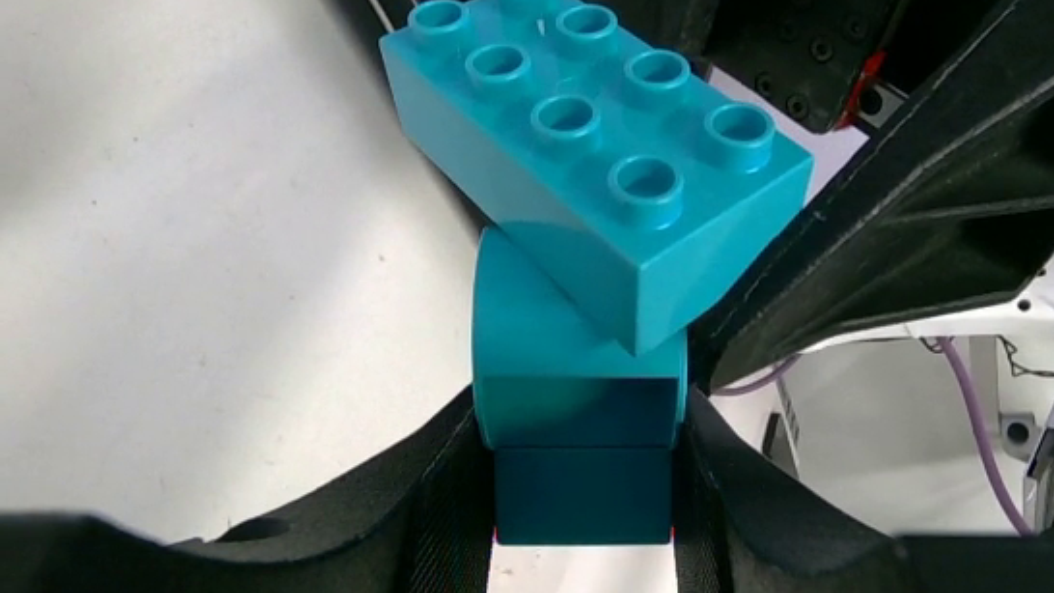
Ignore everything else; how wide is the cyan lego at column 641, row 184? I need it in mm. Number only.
33
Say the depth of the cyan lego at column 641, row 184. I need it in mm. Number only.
92
